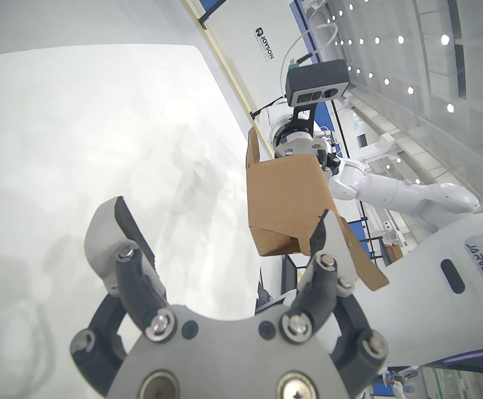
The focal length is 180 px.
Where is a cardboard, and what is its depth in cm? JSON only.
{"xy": [287, 190], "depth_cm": 17.6}
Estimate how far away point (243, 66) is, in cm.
251.5
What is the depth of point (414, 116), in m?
4.33
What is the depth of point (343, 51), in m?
5.09
